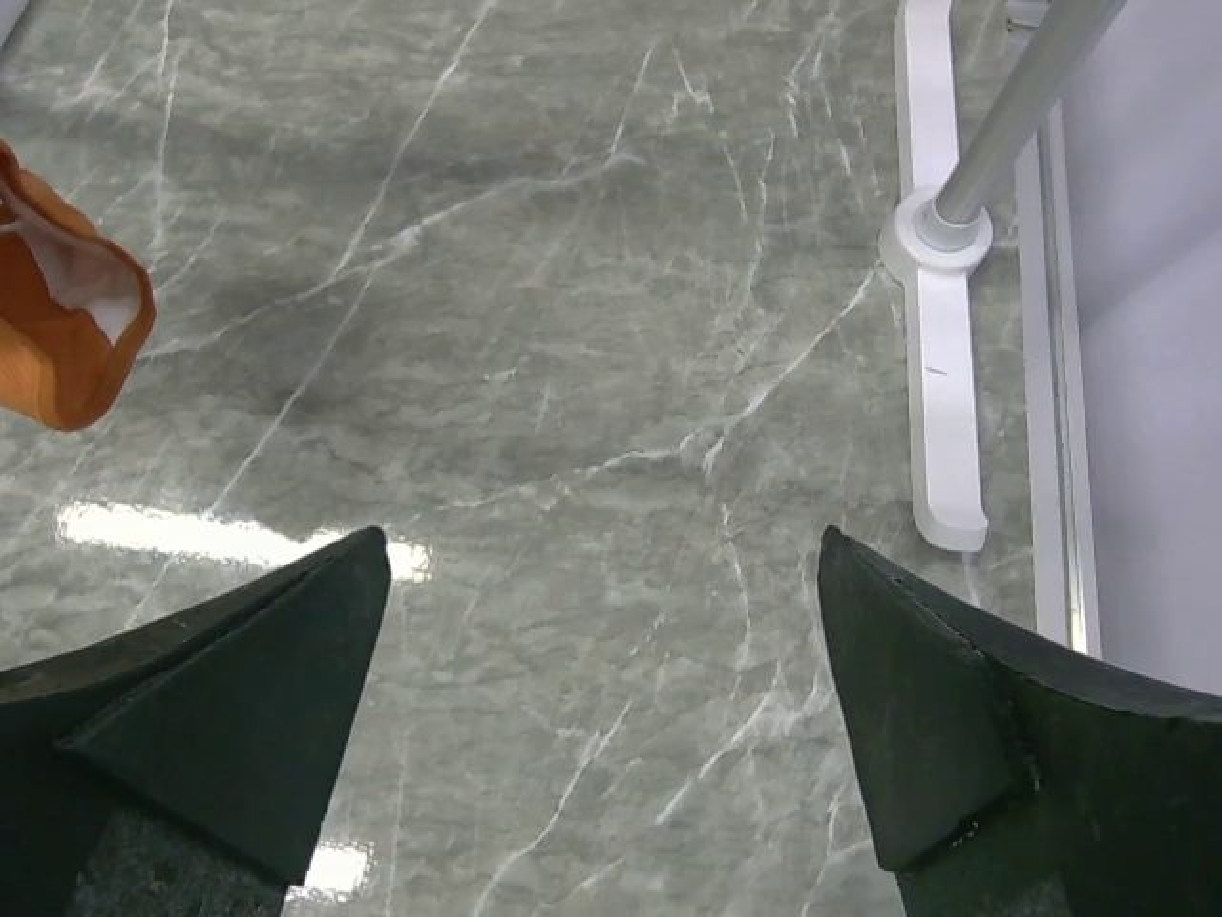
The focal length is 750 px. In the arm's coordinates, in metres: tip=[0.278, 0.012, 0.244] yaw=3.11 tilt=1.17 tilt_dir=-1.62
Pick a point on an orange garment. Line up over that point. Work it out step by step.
Orange garment: at (79, 310)
Where the gripper would land: (600, 631)
Gap right in the image ≈ -0.213 m
Gap up in the image ≈ 0.117 m
Image right, in the arm's axes = (cos(yaw), sin(yaw)) = (cos(3.11), sin(3.11)) = (-1.000, 0.032)
Image up, in the arm's axes = (-sin(yaw), cos(yaw)) = (-0.032, -1.000)
Move = gap right × image right + gap up × image up = -0.213 × (-1.000, 0.032) + 0.117 × (-0.032, -1.000) = (0.209, -0.124) m
New position = tip + move = (0.278, 0.012) + (0.209, -0.124) = (0.487, -0.112) m
Length of the move = √(0.209² + (-0.124)²) = 0.243 m
Lined up to begin with (within 0.02 m)? 0.243 ≥ 0.02, so no
